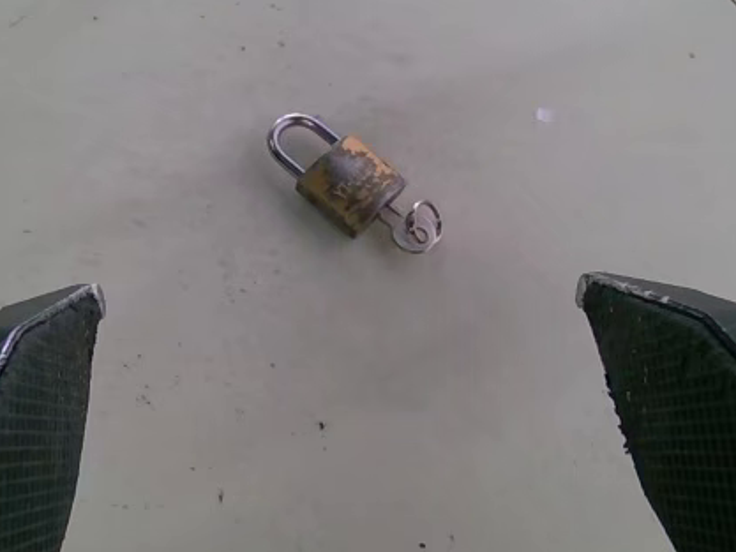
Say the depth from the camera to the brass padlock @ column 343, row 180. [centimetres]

20.2 centimetres.

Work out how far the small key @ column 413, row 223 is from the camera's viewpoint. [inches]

8.2 inches.

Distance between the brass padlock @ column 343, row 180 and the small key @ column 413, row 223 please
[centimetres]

2.4 centimetres.

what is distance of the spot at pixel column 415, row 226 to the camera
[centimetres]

20.7 centimetres.

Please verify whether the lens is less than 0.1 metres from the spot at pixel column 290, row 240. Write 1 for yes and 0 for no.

0

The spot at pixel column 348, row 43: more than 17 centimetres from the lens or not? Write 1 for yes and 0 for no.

1

